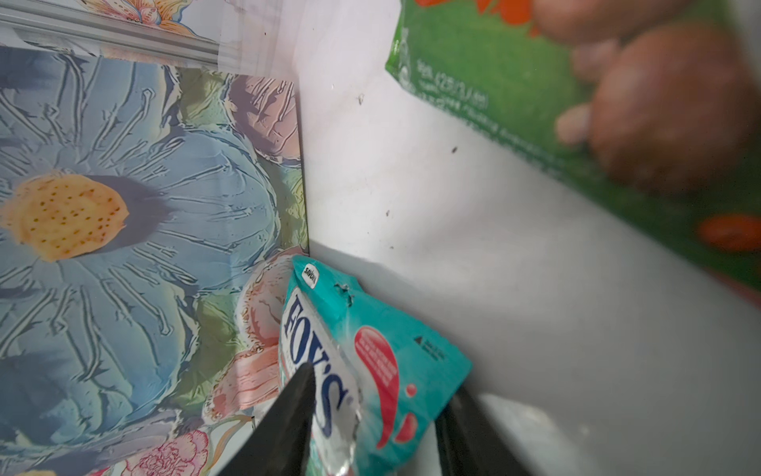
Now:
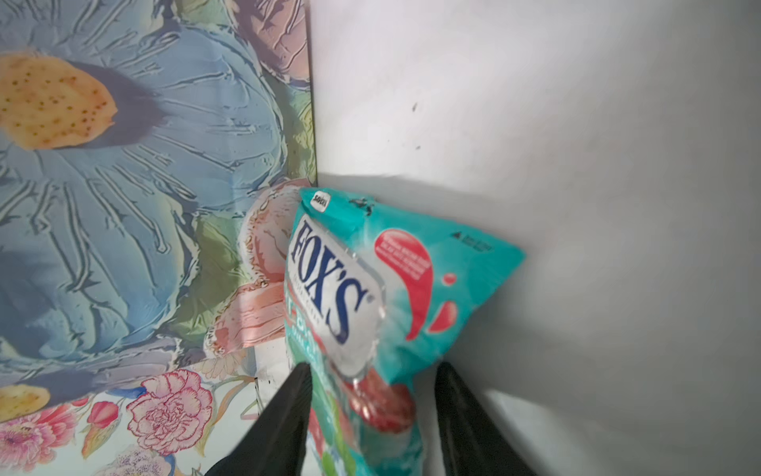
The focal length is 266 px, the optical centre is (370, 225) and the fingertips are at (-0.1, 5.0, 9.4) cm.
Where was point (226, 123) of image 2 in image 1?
[225, 210]
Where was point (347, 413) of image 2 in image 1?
out of view
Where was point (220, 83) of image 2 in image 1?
[219, 175]
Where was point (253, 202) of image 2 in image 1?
[249, 277]
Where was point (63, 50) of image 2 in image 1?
[83, 167]
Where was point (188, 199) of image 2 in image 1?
[190, 284]
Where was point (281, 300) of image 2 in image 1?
[275, 364]
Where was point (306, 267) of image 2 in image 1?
[297, 349]
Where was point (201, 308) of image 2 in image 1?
[200, 379]
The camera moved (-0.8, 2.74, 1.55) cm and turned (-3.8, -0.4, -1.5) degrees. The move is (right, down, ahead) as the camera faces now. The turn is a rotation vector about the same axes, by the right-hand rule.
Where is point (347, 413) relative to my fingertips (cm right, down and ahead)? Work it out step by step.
Match in image 1: out of view, so can't triangulate
Depth by eye ≈ 8.6 cm
Right of the camera ≈ -0.8 cm
Down from the camera ≈ 5.7 cm
From the fingertips = (right, down, depth) - fingertips = (-0.8, 5.7, 8.6) - (-0.1, 5.0, 9.4) = (-0.7, 0.7, -0.8) cm
If I closed now, would that point be between the fingertips? yes
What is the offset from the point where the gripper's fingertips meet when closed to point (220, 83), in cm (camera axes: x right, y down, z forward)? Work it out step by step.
Match in image 1: (219, 175)
Lens distortion: small, but non-square pixels can throw off triangulation
Depth by eye ≈ 13.5 cm
Right of the camera ≈ -7.6 cm
Down from the camera ≈ -6.7 cm
From the fingertips = (right, down, depth) - fingertips = (-7.6, -6.7, 13.5) - (-0.1, 5.0, 9.4) = (-7.5, -11.7, 4.1) cm
If I closed now, would that point be between the fingertips? no
